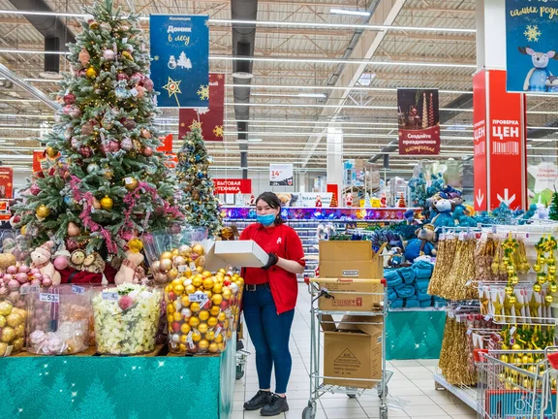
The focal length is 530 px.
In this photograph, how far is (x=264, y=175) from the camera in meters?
37.6

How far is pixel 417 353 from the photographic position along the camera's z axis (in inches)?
233

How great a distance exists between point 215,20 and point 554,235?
8.11m

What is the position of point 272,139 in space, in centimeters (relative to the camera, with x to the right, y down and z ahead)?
(-32, -353, 2668)

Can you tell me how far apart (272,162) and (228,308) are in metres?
32.5

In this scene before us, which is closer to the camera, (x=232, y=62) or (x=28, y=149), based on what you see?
(x=232, y=62)

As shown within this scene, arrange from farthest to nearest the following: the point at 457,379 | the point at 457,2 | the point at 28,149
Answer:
the point at 28,149, the point at 457,2, the point at 457,379

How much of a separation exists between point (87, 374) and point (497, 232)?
9.72 ft

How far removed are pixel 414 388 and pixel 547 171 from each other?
444 inches

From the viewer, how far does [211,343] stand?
2.74 meters

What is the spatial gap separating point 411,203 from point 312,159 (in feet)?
68.2

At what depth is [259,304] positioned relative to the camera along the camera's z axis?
3.99m

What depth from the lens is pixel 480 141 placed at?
7972 mm

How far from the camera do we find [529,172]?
14.6m

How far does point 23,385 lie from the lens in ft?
8.73

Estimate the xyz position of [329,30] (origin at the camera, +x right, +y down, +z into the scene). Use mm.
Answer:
(1333, -4683, 13899)

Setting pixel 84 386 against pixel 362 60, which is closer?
pixel 84 386

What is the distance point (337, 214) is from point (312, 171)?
72.1ft

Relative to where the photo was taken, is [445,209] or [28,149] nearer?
[445,209]

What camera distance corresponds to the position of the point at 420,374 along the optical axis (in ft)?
17.6

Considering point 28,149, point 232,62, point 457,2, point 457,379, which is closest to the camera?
point 457,379

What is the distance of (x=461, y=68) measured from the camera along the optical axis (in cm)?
1622

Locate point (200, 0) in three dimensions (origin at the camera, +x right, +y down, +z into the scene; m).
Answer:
(-1.82, -4.82, 12.28)
